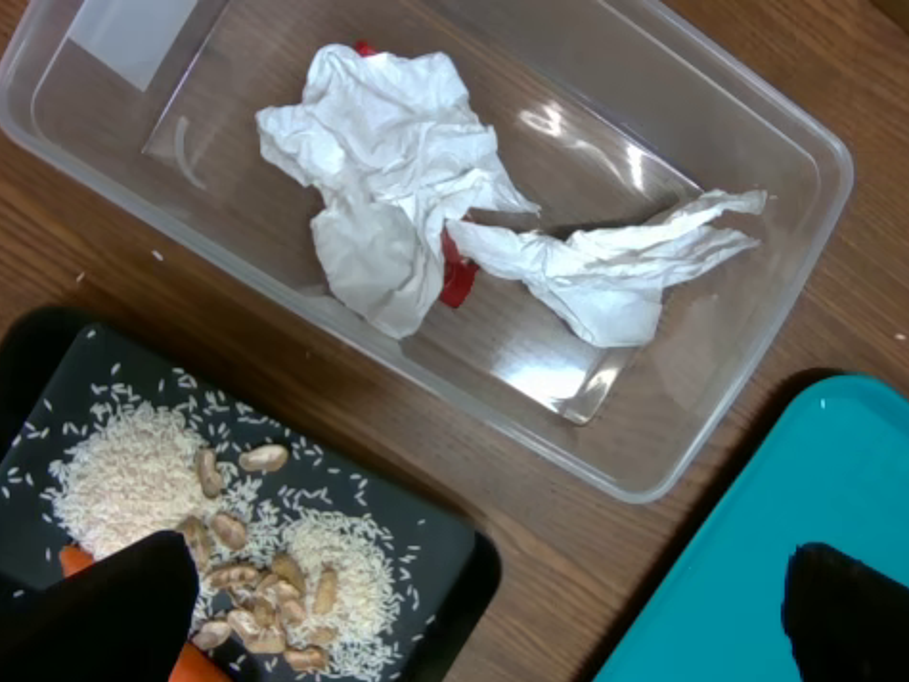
Relative to the end effector, the black tray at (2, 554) falls on the left.
The gripper's remaining advance to be level with the black tray is 17.6cm.
